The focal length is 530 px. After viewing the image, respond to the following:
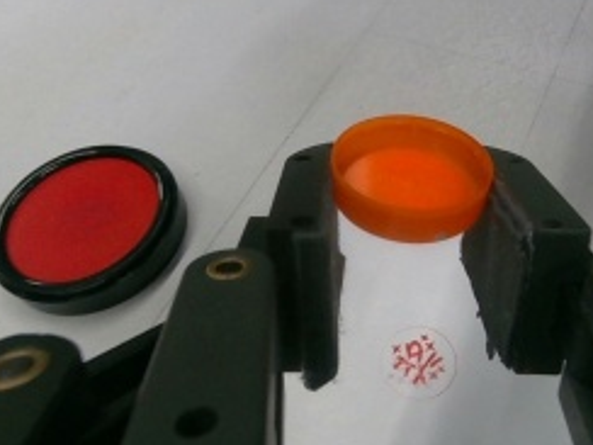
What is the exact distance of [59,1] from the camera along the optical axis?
0.316m

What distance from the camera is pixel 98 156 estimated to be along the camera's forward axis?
22.1 centimetres

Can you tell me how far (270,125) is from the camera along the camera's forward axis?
0.234m

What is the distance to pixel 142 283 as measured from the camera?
19.3cm

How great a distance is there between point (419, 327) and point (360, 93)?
0.115 m

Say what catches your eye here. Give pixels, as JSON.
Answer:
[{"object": "shallow orange cap", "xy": [411, 176]}]

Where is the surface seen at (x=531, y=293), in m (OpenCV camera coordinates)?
(0.032, 0.010, 0.068)

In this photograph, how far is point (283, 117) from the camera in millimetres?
235

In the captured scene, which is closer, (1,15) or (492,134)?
(492,134)

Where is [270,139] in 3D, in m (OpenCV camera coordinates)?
(-0.010, -0.035, 0.229)

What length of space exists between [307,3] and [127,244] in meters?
0.164

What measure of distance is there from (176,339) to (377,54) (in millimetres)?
218

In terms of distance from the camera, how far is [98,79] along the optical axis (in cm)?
27.1

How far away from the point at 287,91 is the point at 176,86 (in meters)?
0.054

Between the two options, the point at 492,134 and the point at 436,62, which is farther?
the point at 436,62

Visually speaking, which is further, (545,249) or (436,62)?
(436,62)

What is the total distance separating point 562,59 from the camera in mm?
229

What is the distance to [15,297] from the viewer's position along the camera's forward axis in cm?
20.4
